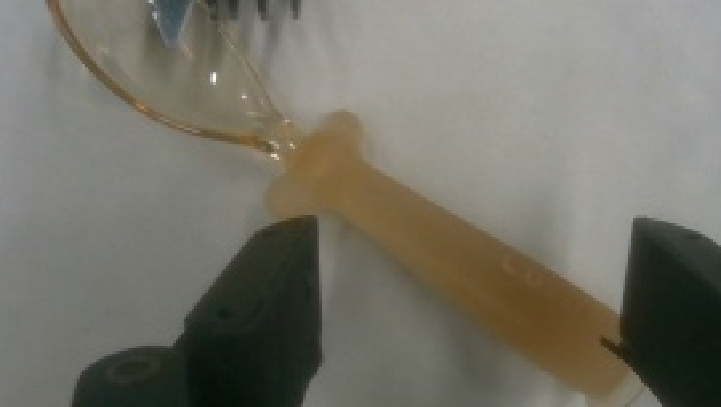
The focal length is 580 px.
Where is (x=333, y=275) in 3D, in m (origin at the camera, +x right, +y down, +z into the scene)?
(-0.005, 0.015, 0.120)

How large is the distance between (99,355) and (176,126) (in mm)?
47

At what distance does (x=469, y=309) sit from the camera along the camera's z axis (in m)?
0.114

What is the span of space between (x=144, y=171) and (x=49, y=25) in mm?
33

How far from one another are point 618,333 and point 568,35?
0.215 feet

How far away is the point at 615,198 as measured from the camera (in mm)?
125

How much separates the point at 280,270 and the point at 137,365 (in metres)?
0.021

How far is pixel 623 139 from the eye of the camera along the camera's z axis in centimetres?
12.5

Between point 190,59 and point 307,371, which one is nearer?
point 307,371

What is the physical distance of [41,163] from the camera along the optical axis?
117 mm

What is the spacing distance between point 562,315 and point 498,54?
0.057 m

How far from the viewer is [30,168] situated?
0.383 ft

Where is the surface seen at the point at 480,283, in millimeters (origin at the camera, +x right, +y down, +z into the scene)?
(24, 16, 114)

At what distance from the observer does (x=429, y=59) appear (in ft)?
0.405

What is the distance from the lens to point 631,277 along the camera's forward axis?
88 mm

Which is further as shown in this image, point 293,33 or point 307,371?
point 293,33

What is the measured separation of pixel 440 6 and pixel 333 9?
2.3 centimetres

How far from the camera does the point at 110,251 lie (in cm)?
11.7

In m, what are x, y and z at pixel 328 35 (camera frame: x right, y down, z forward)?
(-0.006, -0.035, 0.122)

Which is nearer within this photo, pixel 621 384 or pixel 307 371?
pixel 307 371

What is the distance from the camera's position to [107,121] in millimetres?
118
